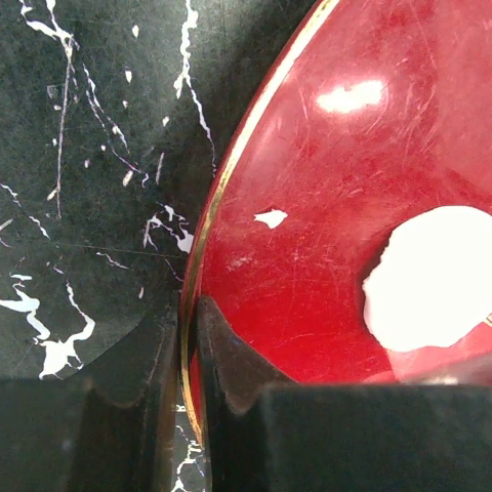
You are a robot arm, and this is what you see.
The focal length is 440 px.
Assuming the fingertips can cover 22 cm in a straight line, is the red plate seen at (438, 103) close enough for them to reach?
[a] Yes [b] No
[a] Yes
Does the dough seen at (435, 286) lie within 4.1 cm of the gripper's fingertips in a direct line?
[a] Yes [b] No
[b] No
